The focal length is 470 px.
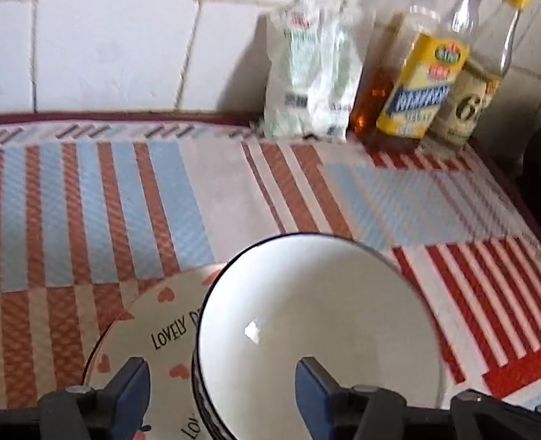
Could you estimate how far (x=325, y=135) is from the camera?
1.688ft

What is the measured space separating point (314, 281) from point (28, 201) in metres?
0.251

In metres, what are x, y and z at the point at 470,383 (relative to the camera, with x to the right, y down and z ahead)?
(0.179, 0.138, 0.368)

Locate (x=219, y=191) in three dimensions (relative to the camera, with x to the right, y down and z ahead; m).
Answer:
(-0.046, -0.026, 0.421)

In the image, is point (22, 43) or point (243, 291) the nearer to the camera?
point (243, 291)

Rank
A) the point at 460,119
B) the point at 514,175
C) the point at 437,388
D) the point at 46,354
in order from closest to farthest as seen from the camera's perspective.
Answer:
the point at 437,388
the point at 46,354
the point at 460,119
the point at 514,175

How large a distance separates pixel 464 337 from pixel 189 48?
1.250 ft

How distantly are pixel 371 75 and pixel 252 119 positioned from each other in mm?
152

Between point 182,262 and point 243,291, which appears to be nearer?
point 243,291

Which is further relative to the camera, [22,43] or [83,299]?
[22,43]

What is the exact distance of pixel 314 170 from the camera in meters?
0.485

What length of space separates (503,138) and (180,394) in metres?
0.714

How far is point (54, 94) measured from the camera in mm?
419

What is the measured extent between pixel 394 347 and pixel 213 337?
0.094m

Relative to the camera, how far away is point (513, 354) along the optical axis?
16.09 inches

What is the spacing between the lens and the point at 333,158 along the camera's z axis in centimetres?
50.7

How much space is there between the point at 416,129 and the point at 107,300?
1.314 ft

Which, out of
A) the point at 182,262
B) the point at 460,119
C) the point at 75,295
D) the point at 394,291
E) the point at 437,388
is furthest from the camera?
the point at 460,119

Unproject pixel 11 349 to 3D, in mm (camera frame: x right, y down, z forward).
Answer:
(-169, 83, 266)

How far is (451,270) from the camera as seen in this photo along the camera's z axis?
456mm

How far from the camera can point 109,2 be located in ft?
1.215

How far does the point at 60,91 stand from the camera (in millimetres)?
420

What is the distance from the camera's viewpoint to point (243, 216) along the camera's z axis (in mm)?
410
